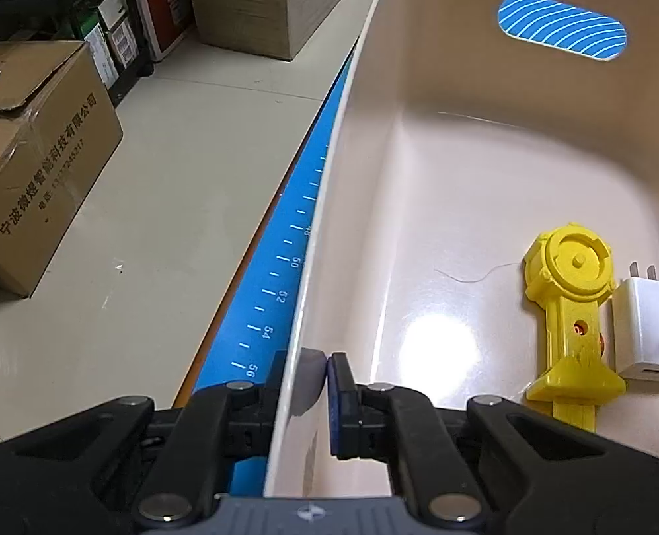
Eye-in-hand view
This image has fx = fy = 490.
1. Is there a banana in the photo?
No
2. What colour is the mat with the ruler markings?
Blue
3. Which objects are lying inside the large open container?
A yellow plastic object and a white plug
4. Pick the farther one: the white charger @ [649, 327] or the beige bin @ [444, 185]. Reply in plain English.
The beige bin, it's more distant.
